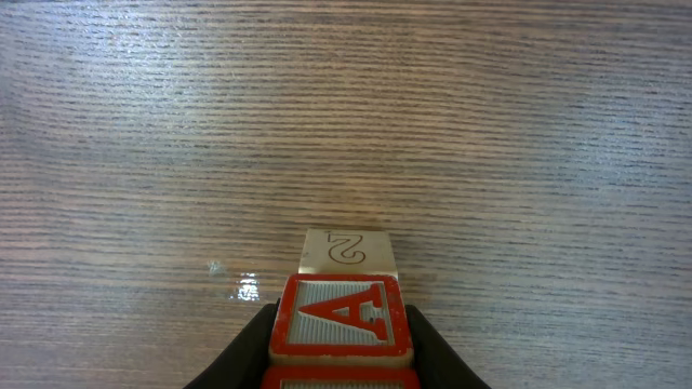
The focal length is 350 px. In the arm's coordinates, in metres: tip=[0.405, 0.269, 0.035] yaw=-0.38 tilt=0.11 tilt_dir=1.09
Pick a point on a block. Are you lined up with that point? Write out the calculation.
Block: at (342, 252)
Going straight down, the gripper lands at: (341, 249)
Error right in the picture ~ 0.001 m
Error up in the picture ~ 0.009 m
Picture right, in the arm's axes = (cos(yaw), sin(yaw)) = (cos(-0.38), sin(-0.38)) = (0.929, -0.371)
Picture up, in the arm's axes = (-sin(yaw), cos(yaw)) = (0.371, 0.929)
Move = error right * picture right + error up * picture up = 0.001 * (0.929, -0.371) + 0.009 * (0.371, 0.929) = (0.004, 0.008) m
Goal = tip + move = (0.405, 0.269) + (0.004, 0.008) = (0.409, 0.277) m
Length of the move = sqrt(0.004**2 + 0.008**2) = 0.009 m
Lined up (within 0.02 m)? 0.009 < 0.02, so yes
